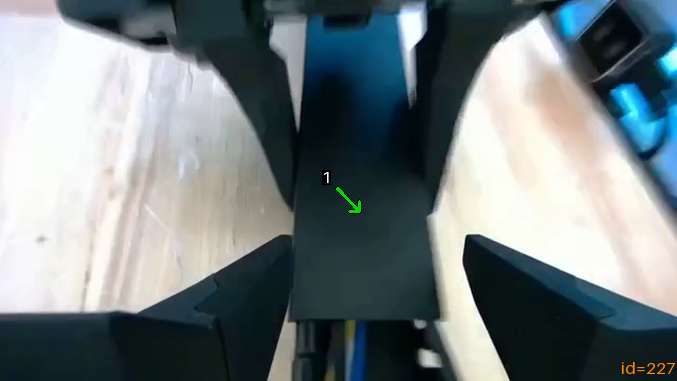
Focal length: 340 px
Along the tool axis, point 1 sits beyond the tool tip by 1.9 cm.
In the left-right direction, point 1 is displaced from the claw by 0.4 cm to the left.
